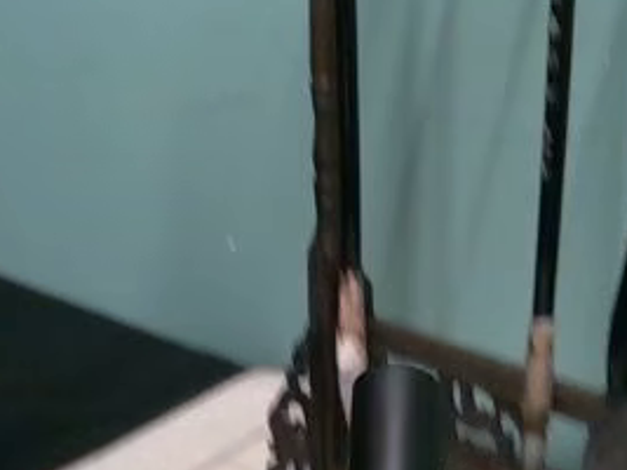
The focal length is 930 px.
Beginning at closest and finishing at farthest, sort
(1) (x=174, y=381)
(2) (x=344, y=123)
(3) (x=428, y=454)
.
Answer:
(3) (x=428, y=454) < (2) (x=344, y=123) < (1) (x=174, y=381)

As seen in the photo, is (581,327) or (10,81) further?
(10,81)

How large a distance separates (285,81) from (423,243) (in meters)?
0.122

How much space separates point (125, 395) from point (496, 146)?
26.8 cm

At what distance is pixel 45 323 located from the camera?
0.659m

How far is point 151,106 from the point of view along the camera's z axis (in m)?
0.597

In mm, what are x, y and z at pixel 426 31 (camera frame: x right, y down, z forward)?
(55, -99, 451)

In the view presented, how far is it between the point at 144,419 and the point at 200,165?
16.0 centimetres

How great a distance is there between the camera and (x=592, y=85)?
40.3 cm

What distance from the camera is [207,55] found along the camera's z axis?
0.552 m

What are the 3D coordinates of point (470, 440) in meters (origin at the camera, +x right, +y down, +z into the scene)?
(0.063, 0.082, 0.368)

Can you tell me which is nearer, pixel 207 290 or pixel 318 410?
pixel 318 410

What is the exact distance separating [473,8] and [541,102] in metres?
0.055

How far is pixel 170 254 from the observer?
2.048ft

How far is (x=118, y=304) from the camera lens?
67.5cm

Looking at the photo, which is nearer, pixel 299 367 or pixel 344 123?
pixel 344 123

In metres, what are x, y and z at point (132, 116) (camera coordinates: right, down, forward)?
(-0.118, -0.078, 0.611)

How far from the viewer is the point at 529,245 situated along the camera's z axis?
0.447m

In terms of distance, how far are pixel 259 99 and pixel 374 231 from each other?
0.342ft

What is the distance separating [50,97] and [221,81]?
170 mm

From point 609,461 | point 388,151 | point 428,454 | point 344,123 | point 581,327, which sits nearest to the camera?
point 428,454

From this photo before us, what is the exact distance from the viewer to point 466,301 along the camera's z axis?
48.2 centimetres

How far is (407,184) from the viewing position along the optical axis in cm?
48.4
